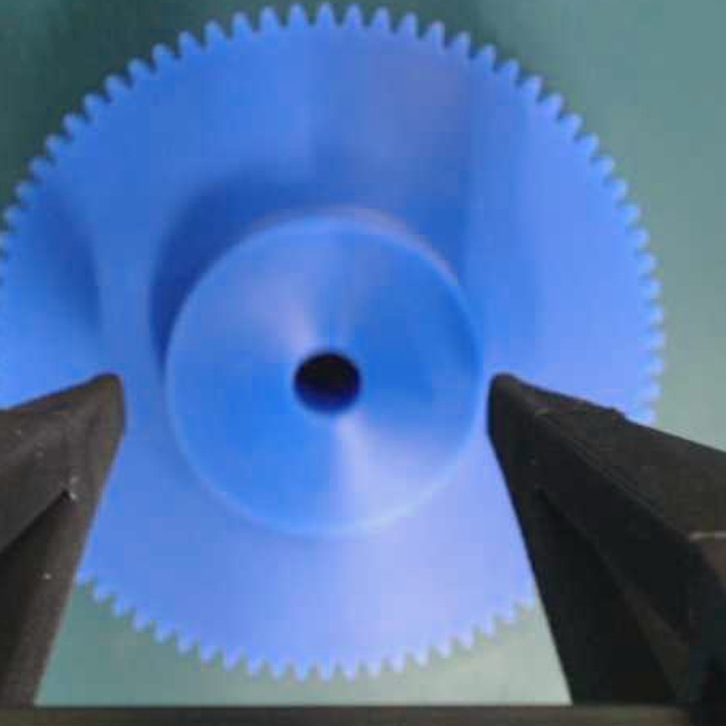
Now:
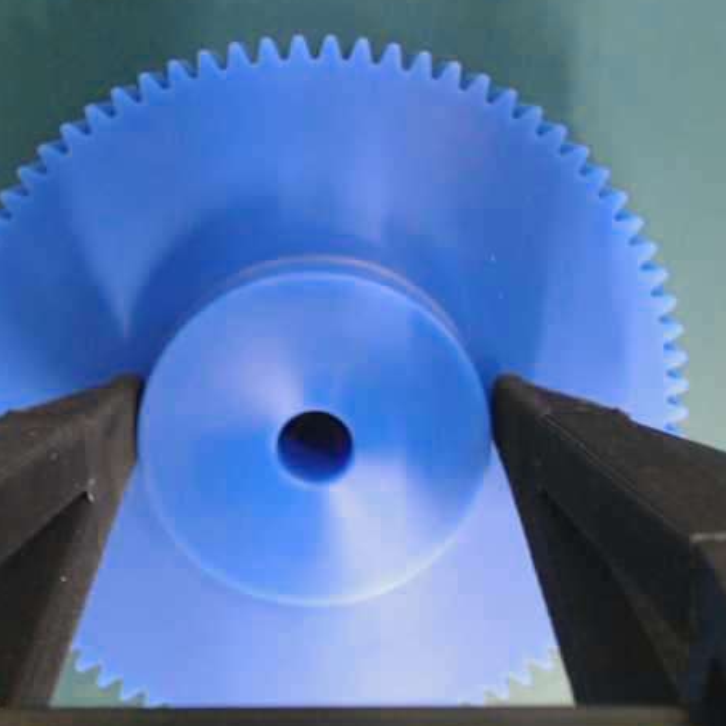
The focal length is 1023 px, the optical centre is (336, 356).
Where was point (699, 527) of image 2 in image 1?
on the gripper
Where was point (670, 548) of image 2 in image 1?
on the gripper
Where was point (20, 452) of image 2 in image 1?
on the gripper
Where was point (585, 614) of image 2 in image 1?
on the gripper
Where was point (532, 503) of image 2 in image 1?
on the gripper
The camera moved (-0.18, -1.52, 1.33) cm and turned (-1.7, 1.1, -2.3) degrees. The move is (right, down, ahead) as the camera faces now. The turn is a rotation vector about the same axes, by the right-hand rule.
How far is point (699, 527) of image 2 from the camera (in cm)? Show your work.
Match in image 1: it moves with the camera, so can't triangulate
Estimated depth ≈ 9.6 cm
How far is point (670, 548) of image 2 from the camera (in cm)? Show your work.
Match in image 1: it moves with the camera, so can't triangulate
Estimated depth ≈ 9.7 cm
